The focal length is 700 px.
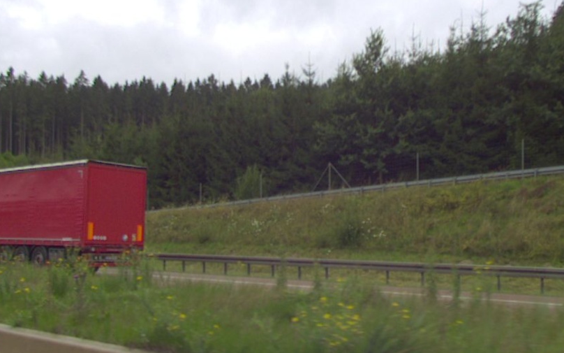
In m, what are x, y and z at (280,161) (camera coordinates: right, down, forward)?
(-0.06, -0.99, 49.49)

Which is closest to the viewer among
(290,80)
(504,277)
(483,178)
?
(504,277)

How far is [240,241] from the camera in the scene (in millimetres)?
36091

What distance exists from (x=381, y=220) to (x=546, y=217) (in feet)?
24.3

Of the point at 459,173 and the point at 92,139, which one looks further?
the point at 92,139

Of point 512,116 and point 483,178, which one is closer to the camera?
point 483,178

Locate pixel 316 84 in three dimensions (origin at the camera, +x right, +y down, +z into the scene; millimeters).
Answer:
(2402, -6183, 48601)

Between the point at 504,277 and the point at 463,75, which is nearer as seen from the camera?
the point at 504,277

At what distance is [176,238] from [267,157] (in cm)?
2515

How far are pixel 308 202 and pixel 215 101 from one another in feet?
66.9

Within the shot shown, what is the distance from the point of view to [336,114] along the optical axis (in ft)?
142

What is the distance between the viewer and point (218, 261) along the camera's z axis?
95.2 feet

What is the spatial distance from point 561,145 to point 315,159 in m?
15.7

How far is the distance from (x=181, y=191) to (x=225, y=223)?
14.9m

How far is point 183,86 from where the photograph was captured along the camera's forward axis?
57503mm

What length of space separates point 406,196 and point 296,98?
687 inches

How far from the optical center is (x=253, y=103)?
56.1 meters

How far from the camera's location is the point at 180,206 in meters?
24.3

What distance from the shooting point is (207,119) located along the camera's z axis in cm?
5569

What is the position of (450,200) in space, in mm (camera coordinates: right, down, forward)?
(7610, 1072, 31382)

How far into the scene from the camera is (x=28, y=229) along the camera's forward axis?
26056mm

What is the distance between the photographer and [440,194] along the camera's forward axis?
32.9 m

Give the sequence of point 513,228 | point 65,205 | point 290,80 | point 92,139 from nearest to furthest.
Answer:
1. point 65,205
2. point 513,228
3. point 290,80
4. point 92,139
